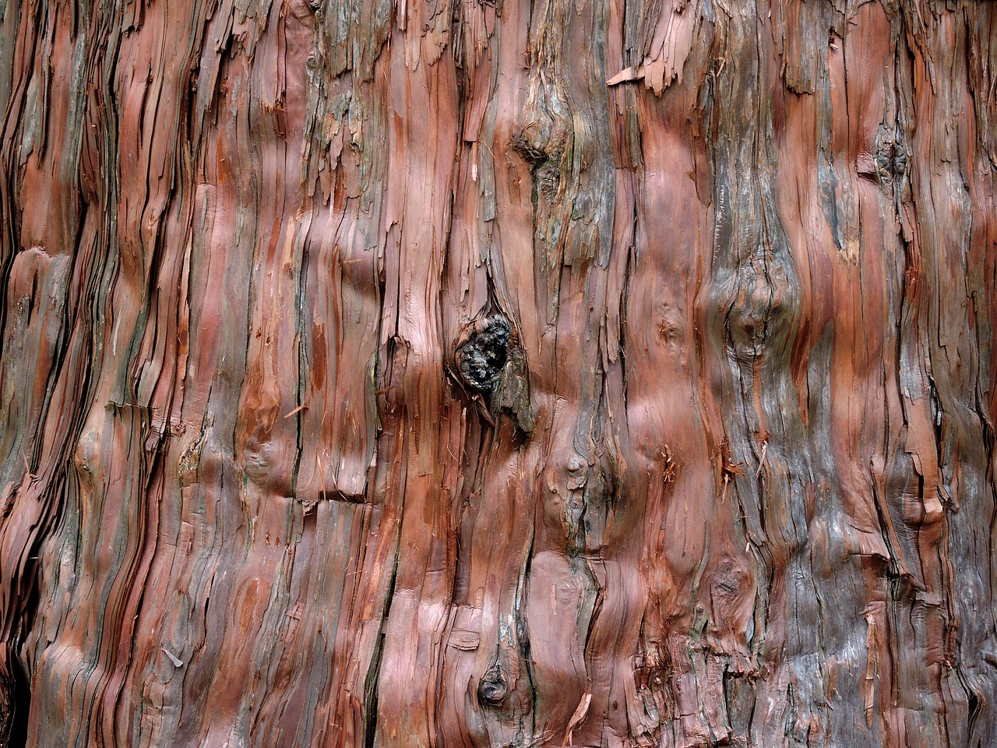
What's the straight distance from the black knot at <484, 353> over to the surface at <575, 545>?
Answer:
About 167 mm.
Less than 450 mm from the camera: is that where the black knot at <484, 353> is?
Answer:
No.
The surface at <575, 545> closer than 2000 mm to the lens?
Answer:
Yes.
